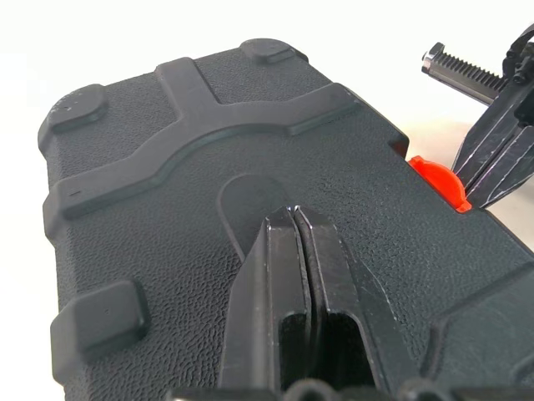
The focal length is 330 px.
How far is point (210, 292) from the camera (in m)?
0.101
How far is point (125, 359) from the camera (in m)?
0.092
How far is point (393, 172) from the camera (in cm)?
12.6
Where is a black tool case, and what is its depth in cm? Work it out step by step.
Pixel: (173, 160)
Edges: (44, 224), (487, 212)
Size in the image = sqrt((487 - 44)^2 + (224 - 212)^2) = 443 px
Physical size ≈ 16.0 cm
Distance from the camera = focal length * physical size / size in the image = 330 * 16.0 / 443 = 11.9 cm
